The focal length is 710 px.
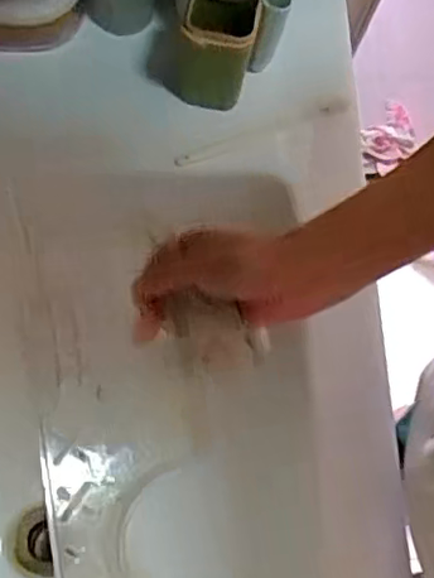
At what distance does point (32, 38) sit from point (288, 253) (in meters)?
0.324

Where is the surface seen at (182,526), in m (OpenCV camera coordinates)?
(-0.032, 0.210, 0.652)

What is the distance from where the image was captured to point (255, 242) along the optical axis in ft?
1.539

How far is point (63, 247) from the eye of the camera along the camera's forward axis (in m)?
0.620

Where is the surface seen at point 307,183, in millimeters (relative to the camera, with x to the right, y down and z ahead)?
(78, -92, 619)

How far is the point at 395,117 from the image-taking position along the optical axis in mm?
1484

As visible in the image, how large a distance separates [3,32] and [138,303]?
0.912 feet

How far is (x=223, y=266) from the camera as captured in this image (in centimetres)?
46.8

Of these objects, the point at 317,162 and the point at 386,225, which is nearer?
the point at 386,225

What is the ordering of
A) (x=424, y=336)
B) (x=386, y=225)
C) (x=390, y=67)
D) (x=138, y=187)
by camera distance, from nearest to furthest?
(x=386, y=225), (x=138, y=187), (x=424, y=336), (x=390, y=67)

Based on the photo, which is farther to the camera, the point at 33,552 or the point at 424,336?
the point at 424,336

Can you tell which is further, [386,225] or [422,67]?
[422,67]

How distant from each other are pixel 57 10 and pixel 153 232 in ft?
0.677

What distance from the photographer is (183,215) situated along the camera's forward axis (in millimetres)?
620

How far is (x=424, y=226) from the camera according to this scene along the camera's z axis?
44.2cm

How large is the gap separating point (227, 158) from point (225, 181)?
0.78 inches

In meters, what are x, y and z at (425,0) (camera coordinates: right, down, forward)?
(0.468, -0.647, 1.599)

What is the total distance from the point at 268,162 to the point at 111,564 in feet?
1.231

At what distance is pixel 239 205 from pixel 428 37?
1266 mm

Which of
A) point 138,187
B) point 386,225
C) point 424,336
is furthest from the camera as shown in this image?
point 424,336

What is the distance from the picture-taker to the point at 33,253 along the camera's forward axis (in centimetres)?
62.0

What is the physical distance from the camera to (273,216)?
0.626 meters

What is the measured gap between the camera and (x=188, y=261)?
48.2cm
